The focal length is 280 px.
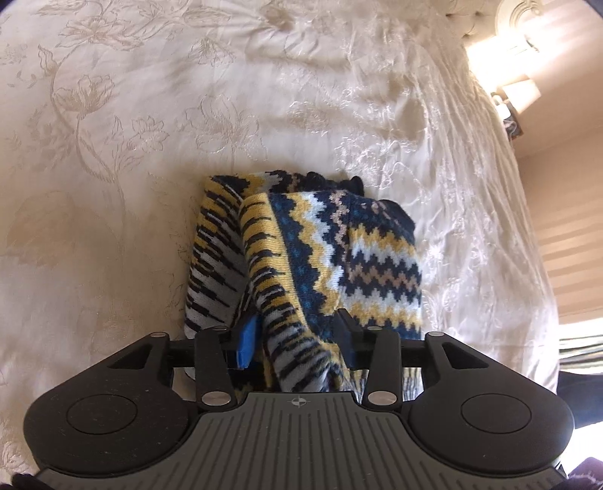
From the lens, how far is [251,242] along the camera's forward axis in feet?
0.541

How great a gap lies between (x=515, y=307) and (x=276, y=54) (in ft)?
2.067

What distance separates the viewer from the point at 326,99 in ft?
0.955

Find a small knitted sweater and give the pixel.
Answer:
(354, 248)

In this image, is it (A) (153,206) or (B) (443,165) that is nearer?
(A) (153,206)

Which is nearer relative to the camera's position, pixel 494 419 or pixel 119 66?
pixel 494 419

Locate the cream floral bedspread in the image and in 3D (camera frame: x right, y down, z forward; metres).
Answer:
[112,150], at (-0.126, -0.069, 0.150)

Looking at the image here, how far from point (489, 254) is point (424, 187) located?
0.846ft

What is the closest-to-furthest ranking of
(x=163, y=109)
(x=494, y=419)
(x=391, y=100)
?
(x=494, y=419) → (x=163, y=109) → (x=391, y=100)

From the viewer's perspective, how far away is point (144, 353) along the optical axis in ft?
0.272

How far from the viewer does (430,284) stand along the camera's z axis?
1.131 feet

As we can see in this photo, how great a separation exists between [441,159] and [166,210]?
1.553 ft

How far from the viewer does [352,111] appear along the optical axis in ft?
1.039

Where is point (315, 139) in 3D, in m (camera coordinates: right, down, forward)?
(0.015, -0.113, 0.263)

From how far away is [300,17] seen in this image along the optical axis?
12.31 inches

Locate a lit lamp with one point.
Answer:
(519, 94)

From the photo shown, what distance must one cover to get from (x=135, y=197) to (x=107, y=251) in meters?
0.040

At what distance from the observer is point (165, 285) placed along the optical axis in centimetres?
16.3

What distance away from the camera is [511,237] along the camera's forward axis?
0.567m

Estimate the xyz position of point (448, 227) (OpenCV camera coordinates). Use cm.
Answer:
(23.8, -4.1, 40.6)
